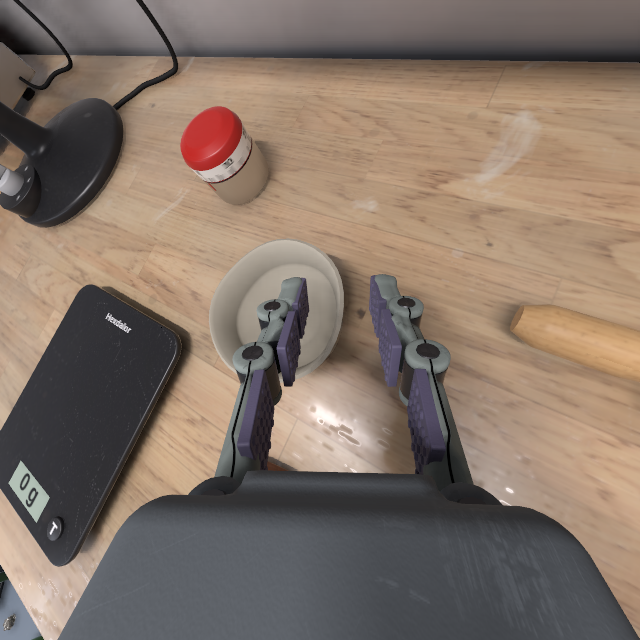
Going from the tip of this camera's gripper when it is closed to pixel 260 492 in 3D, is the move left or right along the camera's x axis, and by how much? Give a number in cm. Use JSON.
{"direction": "left", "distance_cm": 2.1}

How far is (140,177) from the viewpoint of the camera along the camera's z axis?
345 millimetres

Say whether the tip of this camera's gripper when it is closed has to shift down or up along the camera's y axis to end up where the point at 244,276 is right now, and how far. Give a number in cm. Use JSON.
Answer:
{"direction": "up", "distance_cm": 3.0}

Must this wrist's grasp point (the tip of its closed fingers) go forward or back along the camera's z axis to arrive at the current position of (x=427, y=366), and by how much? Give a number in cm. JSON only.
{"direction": "back", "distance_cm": 5.2}

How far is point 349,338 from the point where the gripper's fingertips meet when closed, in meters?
0.077

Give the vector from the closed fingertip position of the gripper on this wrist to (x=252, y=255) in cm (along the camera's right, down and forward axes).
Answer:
(-6.1, -4.4, 6.4)

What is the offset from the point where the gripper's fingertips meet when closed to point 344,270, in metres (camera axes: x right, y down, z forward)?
(0.011, -0.037, 0.088)

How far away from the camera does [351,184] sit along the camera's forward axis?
245 mm

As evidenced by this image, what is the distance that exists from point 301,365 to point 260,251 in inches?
3.57

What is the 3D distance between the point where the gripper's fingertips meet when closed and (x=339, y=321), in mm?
31

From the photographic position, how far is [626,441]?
151 millimetres

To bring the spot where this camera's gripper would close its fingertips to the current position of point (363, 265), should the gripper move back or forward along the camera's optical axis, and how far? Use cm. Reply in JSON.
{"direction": "forward", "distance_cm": 8.4}

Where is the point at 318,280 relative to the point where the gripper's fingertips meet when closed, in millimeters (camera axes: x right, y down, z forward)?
(-11, -26, 72)

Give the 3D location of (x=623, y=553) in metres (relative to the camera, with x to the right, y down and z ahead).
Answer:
(0.160, 0.123, 0.142)

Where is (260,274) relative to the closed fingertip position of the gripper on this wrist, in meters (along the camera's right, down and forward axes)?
(-0.058, -0.033, 0.081)

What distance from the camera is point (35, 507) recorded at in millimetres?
249

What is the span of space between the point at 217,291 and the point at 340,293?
0.316ft

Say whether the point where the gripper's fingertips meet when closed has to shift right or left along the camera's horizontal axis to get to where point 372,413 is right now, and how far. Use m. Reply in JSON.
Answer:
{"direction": "right", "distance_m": 0.028}

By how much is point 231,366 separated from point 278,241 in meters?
0.095

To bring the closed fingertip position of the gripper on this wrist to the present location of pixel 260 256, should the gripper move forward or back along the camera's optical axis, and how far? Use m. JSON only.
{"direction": "forward", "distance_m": 0.067}
